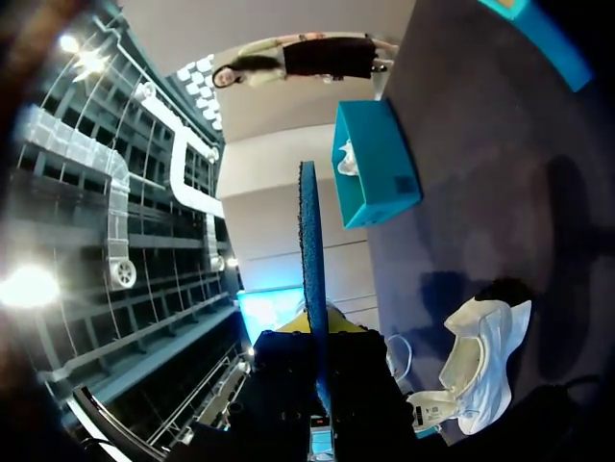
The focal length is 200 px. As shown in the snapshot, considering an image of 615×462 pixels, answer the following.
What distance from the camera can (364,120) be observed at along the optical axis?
1.438ft

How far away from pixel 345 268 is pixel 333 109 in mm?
1707

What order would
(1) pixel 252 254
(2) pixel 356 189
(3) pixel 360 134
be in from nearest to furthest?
(3) pixel 360 134 < (2) pixel 356 189 < (1) pixel 252 254

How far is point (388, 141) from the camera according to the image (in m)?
0.43

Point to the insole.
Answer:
(309,251)

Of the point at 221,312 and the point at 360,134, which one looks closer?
the point at 360,134

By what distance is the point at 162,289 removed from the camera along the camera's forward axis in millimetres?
3757

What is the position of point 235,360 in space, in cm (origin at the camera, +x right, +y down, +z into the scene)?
(-280.6, 406.4, 535.1)

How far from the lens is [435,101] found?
0.878 feet

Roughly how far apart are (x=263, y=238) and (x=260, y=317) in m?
0.77

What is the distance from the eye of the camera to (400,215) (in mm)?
560

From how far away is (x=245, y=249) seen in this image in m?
1.98

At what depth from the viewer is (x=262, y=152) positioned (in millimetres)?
1867

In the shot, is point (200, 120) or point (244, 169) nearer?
point (244, 169)

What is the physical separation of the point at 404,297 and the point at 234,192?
1639mm

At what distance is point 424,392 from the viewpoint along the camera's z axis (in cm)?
20.8

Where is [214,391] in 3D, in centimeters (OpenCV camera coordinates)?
(-302.2, 438.2, 390.6)

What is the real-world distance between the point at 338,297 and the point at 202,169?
18.913 ft
